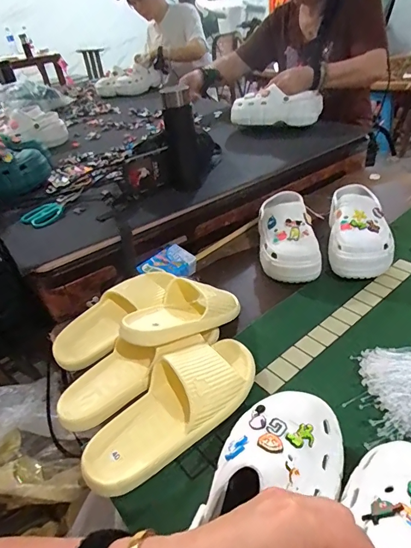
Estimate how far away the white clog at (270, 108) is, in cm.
112.9
